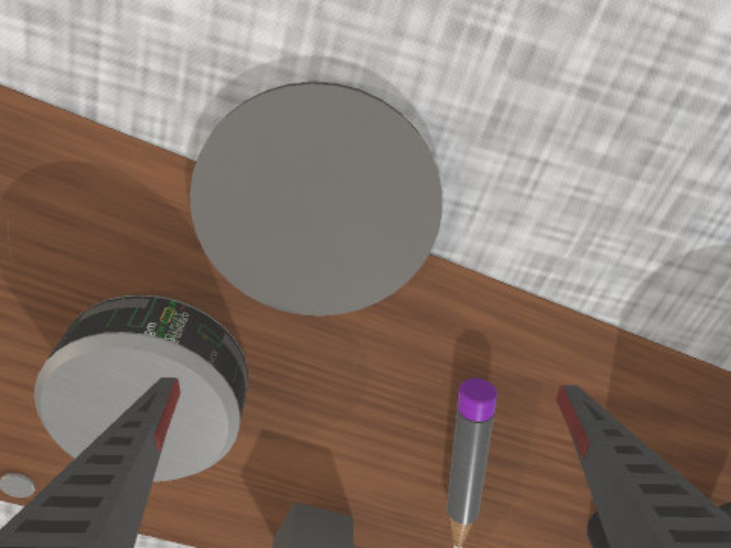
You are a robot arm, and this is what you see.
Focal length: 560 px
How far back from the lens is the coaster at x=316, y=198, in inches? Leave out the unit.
8.5
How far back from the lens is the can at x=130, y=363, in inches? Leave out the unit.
8.5
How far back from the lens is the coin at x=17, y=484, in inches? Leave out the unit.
11.7
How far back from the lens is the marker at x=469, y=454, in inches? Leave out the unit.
10.9
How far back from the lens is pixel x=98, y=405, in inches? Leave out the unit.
8.9
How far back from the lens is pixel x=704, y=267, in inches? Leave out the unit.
9.7
